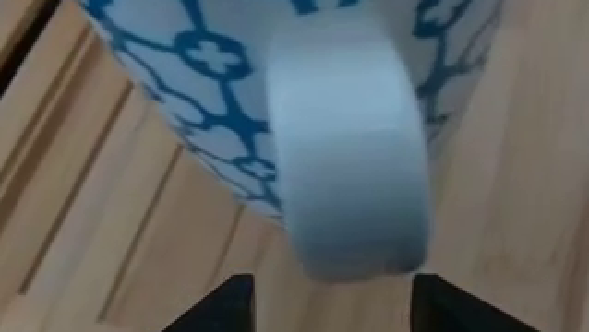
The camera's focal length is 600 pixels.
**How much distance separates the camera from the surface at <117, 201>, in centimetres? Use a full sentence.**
The surface at <117, 201> is at a depth of 17.8 cm.

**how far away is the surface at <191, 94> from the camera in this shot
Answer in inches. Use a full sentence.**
The surface at <191, 94> lies at roughly 3.5 in from the camera.

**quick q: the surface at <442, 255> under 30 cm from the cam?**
yes

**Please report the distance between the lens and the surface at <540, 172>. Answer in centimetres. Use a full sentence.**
The distance between the lens and the surface at <540, 172> is 16.4 cm.

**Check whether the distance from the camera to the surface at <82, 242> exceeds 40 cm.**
no

